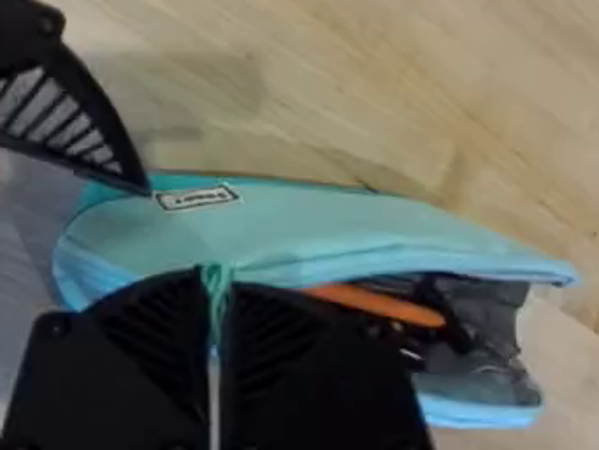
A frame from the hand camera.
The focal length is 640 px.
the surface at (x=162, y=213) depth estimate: 0.219 meters
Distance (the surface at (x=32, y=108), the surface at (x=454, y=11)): 0.246 meters
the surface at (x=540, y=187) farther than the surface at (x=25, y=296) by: 0.114 meters
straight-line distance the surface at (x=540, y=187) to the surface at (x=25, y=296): 0.295 meters
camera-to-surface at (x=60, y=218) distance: 0.289 meters
